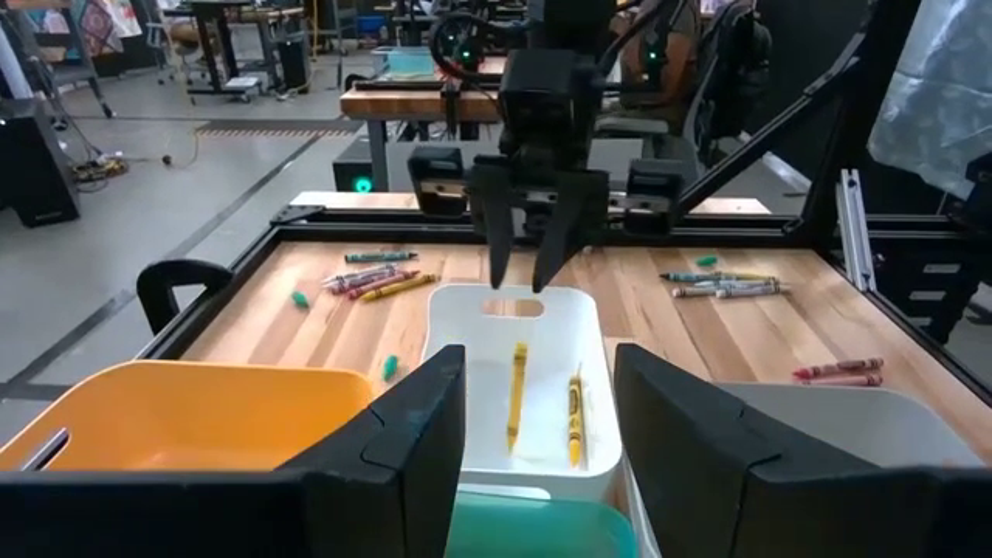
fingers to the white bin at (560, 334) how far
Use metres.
Approximately 0.342 m.
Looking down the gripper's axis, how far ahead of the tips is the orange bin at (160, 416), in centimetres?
It's 21.0 cm.
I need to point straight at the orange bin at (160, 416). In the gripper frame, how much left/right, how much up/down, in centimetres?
The gripper should go 25.8 cm to the left and 15.9 cm down.
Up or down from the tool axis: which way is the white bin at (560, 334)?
For pointing at the white bin at (560, 334), the required vertical shift in the gripper's own frame is down.
